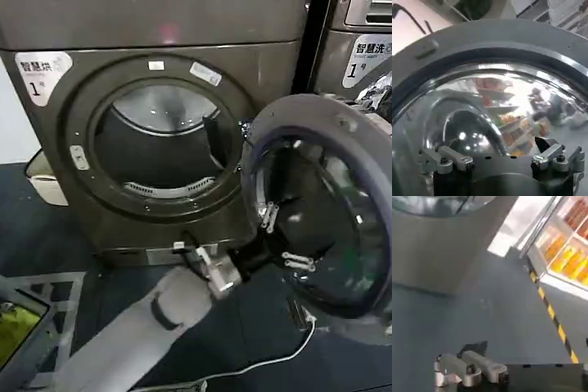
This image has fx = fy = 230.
[INFO] depth of the floor near (x=444, y=331): 89.6 cm
[INFO] the spot at pixel (x=582, y=267) depth value: 159.1 cm
[INFO] distance from camera to the spot at pixel (x=409, y=319): 86.0 cm
[INFO] distance from the floor near (x=444, y=331) to the spot at pixel (x=409, y=319): 12.9 cm
